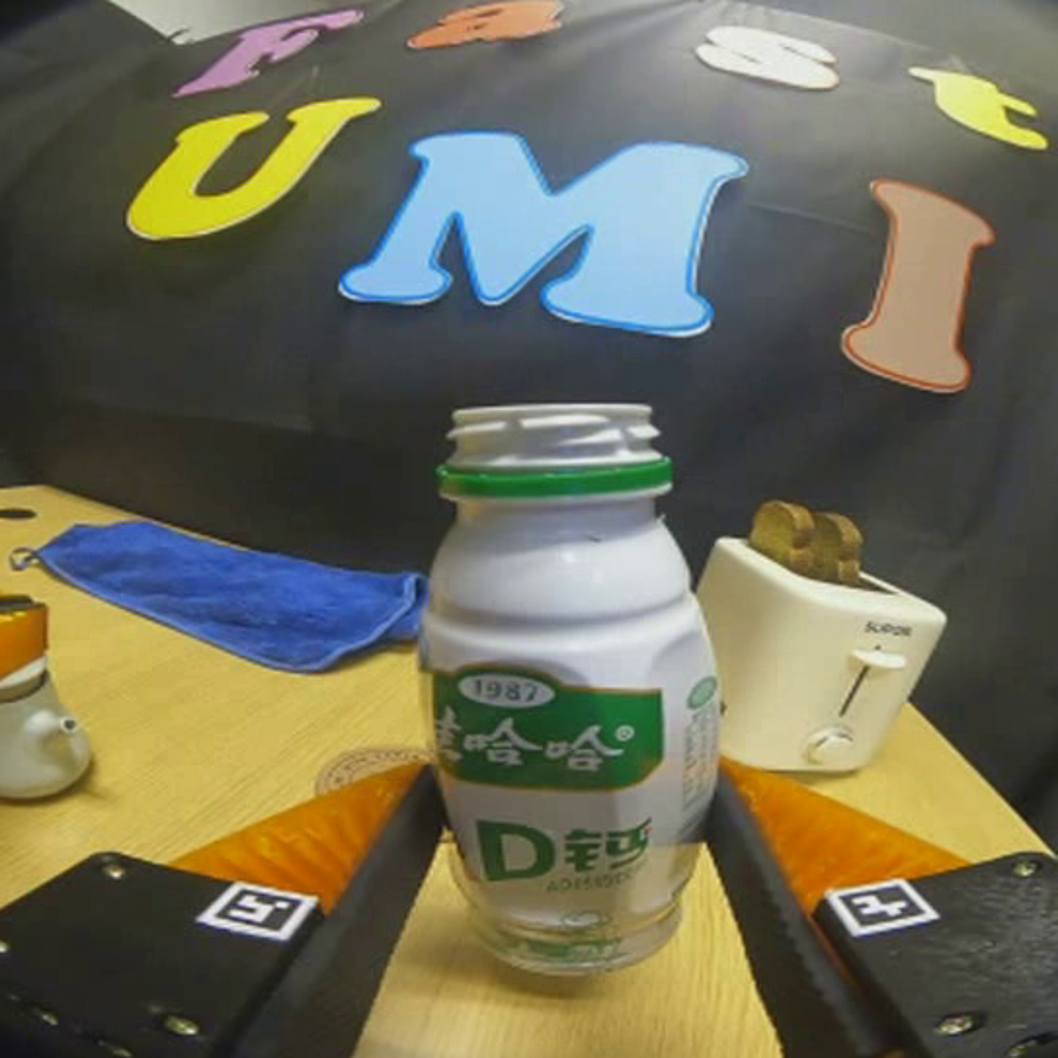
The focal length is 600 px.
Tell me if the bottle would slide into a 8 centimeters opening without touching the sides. yes
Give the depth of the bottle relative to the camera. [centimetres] That's 9.6 centimeters.
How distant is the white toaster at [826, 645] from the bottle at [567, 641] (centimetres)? About 26.9 centimeters, straight-line.
